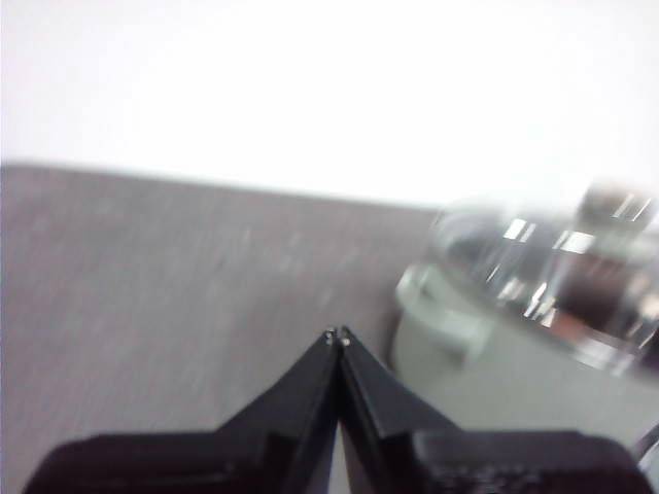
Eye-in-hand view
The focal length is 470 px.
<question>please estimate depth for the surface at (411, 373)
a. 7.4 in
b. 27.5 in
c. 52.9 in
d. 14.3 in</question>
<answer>d</answer>
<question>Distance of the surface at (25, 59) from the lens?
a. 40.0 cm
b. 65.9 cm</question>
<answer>b</answer>
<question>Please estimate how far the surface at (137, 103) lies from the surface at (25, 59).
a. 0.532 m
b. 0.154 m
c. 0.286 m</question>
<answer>b</answer>
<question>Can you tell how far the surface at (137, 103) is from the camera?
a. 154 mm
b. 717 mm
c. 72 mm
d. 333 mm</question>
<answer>b</answer>
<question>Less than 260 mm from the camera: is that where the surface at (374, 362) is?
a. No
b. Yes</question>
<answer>b</answer>
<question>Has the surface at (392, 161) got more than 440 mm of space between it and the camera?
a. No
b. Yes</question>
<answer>b</answer>
